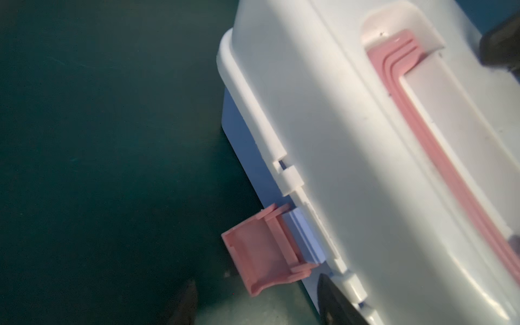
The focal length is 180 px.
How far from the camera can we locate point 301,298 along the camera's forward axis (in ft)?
0.523

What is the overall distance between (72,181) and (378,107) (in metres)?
0.199

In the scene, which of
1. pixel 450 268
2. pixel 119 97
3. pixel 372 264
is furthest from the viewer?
pixel 119 97

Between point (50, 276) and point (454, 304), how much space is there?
0.698ft

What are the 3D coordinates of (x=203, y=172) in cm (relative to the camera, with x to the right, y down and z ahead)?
(-4.9, -0.2, 16.6)

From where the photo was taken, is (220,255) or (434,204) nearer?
(434,204)

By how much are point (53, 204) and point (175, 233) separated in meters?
0.086

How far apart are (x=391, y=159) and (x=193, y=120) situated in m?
0.164

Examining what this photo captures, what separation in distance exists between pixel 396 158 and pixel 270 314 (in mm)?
145

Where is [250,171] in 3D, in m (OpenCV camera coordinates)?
(-0.006, -0.003, 0.166)

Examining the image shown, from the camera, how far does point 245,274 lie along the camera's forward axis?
126 millimetres

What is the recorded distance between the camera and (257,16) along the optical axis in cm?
8.6

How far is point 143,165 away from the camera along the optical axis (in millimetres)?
154

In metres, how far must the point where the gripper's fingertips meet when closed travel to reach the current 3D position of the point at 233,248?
0.038

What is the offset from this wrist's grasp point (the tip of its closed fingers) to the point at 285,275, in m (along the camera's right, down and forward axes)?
(0.019, 0.009, 0.022)

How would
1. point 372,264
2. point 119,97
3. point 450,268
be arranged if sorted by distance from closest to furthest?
point 450,268 → point 372,264 → point 119,97

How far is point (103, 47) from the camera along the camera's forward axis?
0.568ft

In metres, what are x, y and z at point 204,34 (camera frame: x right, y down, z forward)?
(-0.061, -0.153, 0.211)

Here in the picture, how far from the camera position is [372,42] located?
0.090 metres

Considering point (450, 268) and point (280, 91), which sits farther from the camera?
point (280, 91)

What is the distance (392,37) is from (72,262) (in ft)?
0.761

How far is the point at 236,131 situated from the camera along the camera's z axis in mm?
157

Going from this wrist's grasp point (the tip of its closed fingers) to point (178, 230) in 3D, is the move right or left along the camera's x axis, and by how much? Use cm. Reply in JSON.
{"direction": "left", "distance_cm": 6.2}

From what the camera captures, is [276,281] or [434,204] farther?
[276,281]

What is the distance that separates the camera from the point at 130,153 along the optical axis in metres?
0.153

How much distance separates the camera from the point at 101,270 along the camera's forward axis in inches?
5.00

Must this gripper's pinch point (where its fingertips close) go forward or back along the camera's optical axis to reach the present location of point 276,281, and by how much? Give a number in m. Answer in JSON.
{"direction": "forward", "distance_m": 0.023}
